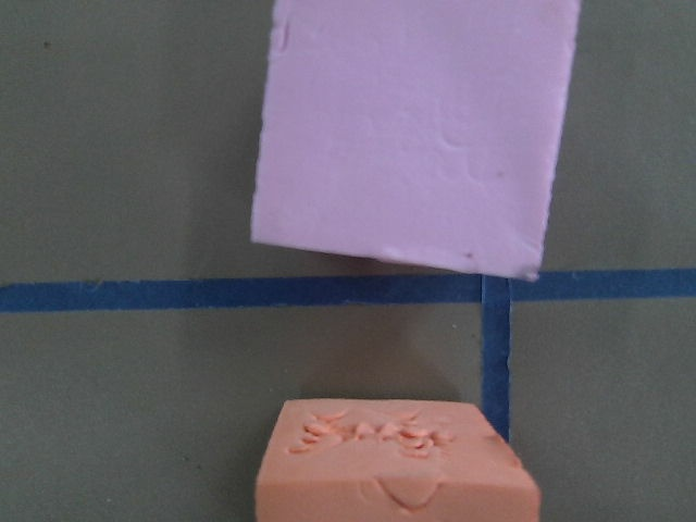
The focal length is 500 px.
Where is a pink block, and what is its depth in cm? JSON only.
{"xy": [414, 111], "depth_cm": 10.4}
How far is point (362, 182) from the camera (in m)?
0.105
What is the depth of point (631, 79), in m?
0.162
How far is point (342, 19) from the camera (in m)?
0.102
